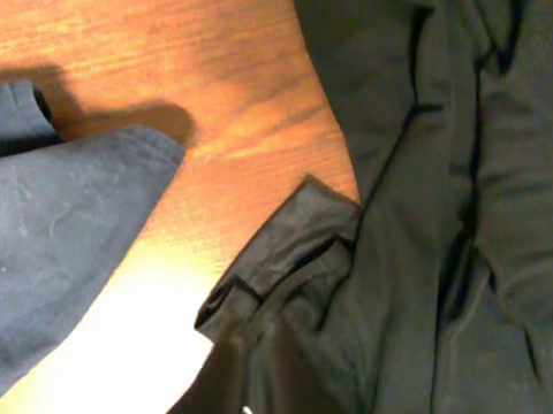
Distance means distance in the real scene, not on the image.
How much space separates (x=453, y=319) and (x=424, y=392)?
0.052 metres

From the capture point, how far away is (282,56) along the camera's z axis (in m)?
0.264

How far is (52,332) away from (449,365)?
269 millimetres

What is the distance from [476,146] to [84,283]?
0.285 m

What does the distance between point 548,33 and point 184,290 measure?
12.07 inches

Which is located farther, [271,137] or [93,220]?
[271,137]

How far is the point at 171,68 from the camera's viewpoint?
0.839ft

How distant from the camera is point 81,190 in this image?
223 millimetres

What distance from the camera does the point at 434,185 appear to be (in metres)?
0.268

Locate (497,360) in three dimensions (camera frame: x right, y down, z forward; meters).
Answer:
(0.151, 0.106, 0.265)

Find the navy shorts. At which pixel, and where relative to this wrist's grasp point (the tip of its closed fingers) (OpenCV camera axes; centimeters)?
[16, 243], offset (-15.8, -1.2, 13.0)

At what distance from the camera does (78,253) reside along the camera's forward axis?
23.1 cm

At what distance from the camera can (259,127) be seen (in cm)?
26.4

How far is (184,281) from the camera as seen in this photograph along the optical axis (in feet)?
0.857

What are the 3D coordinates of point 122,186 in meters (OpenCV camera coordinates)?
(-0.096, -0.013, 0.227)

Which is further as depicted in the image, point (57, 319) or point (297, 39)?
point (297, 39)

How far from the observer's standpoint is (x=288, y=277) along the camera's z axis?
0.265 m
